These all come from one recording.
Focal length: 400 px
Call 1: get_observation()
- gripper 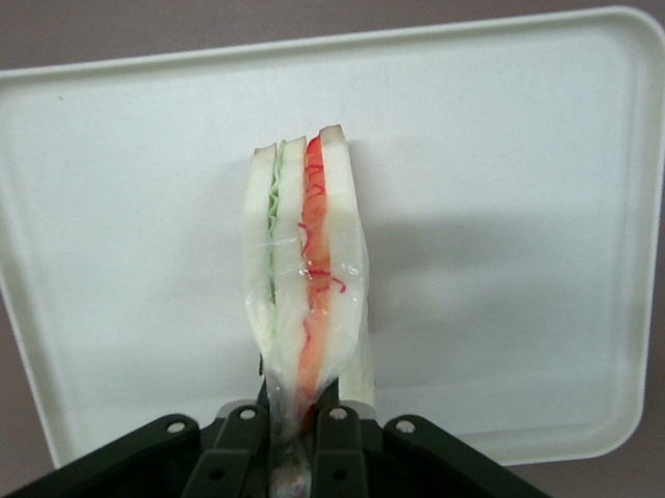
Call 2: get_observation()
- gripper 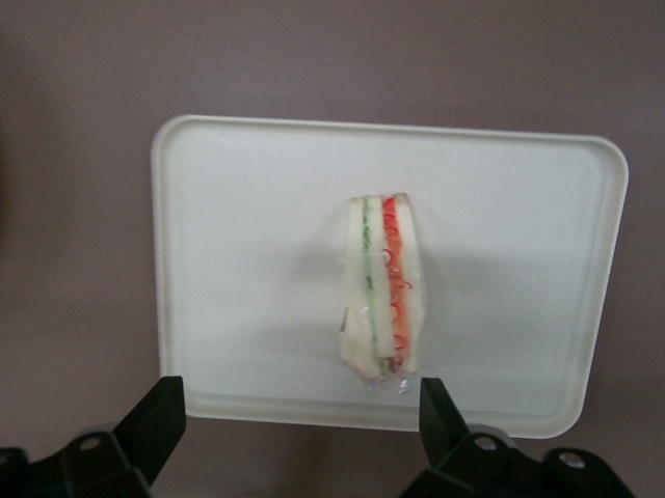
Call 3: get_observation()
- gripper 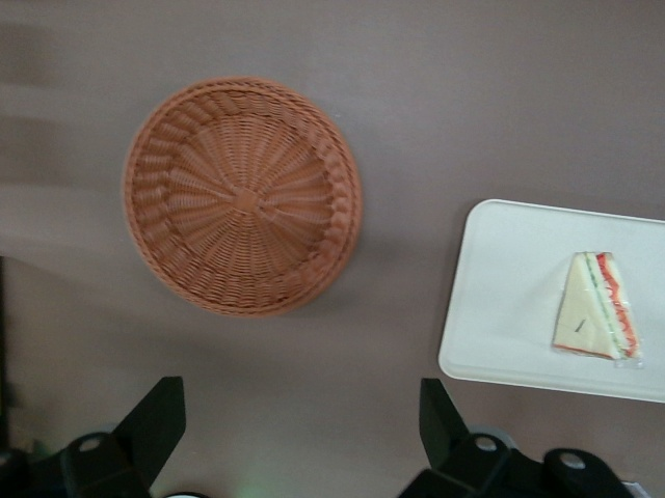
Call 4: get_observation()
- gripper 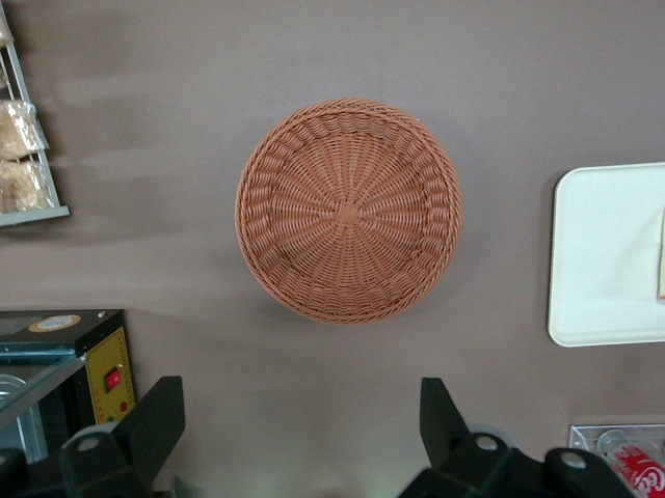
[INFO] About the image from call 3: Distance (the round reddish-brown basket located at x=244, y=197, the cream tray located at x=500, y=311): 38.9 centimeters
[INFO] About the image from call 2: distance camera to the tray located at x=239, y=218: 33.9 centimeters
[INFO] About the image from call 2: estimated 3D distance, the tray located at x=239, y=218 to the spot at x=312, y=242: 6.4 centimeters
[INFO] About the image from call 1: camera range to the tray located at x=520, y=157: 22.6 centimeters
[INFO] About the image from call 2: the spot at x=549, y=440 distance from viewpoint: 37.2 centimeters
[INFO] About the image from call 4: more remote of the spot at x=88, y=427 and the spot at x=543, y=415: the spot at x=543, y=415
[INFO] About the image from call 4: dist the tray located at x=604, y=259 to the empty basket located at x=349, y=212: 37.8 centimeters
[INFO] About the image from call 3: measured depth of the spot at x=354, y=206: 48.4 centimeters
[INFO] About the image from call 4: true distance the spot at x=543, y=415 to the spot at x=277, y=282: 47.6 centimeters
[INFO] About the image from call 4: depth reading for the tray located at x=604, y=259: 58.3 centimeters
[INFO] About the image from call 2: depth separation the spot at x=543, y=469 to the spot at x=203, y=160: 23.1 centimeters
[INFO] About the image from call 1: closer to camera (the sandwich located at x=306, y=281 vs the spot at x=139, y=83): the sandwich located at x=306, y=281
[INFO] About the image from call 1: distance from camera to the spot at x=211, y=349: 25.2 centimeters
